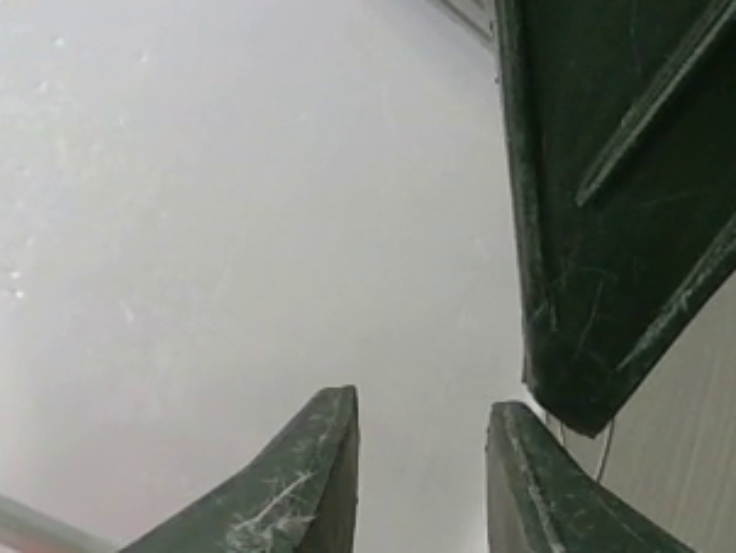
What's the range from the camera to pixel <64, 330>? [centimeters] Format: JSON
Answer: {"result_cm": 72.1}
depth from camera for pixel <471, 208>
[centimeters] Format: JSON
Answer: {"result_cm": 91.3}
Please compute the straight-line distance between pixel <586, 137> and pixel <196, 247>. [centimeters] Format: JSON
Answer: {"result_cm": 66.1}
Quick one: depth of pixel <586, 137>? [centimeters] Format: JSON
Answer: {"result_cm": 14.0}
